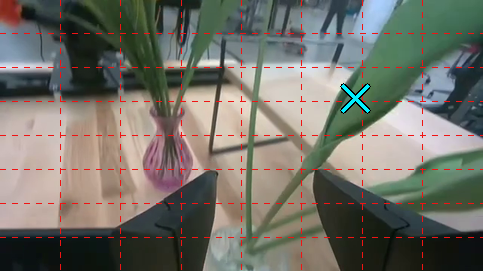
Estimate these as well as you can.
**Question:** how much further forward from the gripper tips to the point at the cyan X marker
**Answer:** around 1.9 centimeters

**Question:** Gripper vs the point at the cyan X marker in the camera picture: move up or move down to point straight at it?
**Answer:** up

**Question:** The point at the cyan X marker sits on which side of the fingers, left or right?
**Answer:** right

